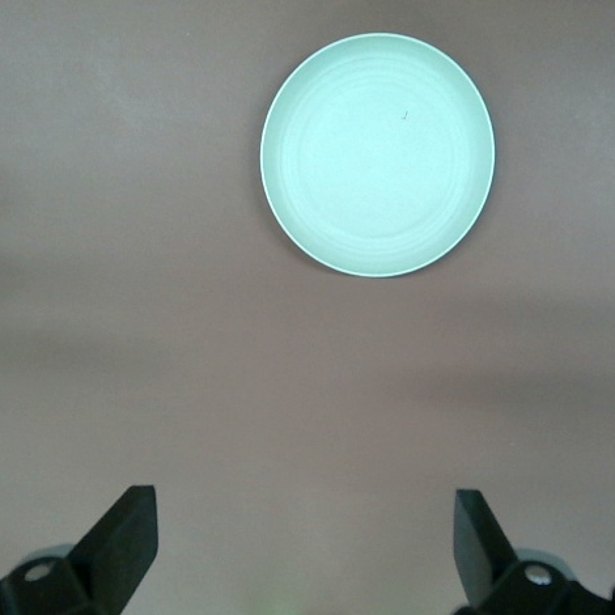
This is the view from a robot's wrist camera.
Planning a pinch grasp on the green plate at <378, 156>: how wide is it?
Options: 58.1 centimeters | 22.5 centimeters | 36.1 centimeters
22.5 centimeters
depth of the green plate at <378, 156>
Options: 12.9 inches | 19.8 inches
19.8 inches
